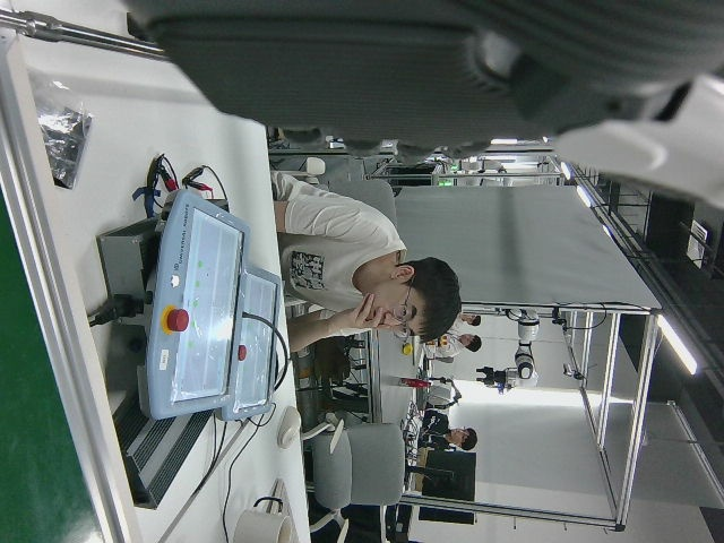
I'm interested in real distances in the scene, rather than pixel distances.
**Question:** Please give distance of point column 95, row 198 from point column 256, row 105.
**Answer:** 66.0 centimeters

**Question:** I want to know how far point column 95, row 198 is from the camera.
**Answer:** 66.6 centimeters

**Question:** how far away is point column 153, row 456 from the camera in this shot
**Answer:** 69.9 centimeters

